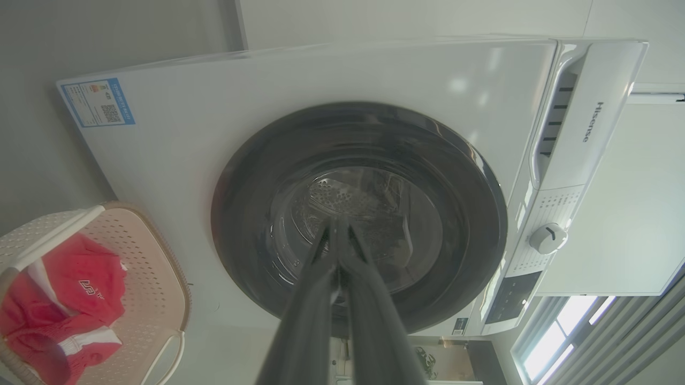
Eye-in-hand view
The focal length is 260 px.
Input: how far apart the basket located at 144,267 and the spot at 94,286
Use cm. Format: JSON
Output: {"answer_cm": 9.1}
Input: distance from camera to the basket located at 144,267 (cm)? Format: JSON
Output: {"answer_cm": 49.7}
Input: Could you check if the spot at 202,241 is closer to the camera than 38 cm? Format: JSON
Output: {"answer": false}
